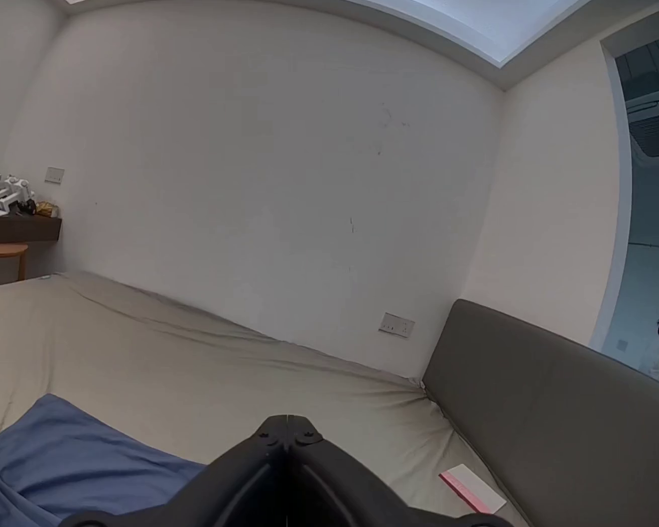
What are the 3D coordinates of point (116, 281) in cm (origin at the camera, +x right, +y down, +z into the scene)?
(-112.5, 6.7, 123.2)

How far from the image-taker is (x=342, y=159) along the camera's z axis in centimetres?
134.4

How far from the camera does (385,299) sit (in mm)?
1401

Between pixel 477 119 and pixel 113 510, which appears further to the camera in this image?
pixel 477 119

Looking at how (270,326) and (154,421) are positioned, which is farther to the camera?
(270,326)

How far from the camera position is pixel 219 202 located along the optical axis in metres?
1.287

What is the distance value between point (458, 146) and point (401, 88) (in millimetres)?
432

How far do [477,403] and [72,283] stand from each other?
1.858 m

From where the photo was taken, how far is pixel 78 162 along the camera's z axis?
45.95 inches

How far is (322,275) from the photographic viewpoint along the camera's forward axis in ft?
4.462

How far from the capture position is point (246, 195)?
4.267 feet

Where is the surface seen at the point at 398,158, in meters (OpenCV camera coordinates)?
(0.354, -0.528, 1.374)

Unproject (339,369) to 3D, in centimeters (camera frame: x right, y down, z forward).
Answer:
(5.2, 47.3, 122.4)

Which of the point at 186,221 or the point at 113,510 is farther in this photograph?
the point at 186,221

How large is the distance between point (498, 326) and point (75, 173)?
2.285m

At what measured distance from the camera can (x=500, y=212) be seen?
4.319 feet

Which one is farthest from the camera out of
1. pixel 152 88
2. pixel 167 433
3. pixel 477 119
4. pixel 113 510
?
pixel 477 119

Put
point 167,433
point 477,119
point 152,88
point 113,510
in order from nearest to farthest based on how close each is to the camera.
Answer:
1. point 113,510
2. point 167,433
3. point 152,88
4. point 477,119

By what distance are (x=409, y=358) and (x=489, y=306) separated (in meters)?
0.507

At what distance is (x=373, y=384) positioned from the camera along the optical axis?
3.893ft

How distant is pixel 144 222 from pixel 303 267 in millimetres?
849

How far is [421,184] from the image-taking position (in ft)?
4.571

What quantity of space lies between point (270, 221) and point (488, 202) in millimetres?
1177
